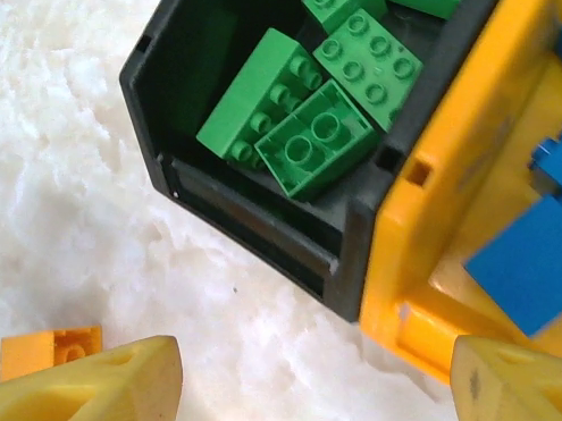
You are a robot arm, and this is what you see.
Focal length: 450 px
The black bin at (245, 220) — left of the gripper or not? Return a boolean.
True
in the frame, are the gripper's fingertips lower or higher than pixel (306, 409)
Higher.
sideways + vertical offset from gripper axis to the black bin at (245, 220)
Left by 1.1 in / down by 0.8 in.
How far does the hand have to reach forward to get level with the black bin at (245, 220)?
About 3.7 in.
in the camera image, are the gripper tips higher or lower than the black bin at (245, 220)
Lower.
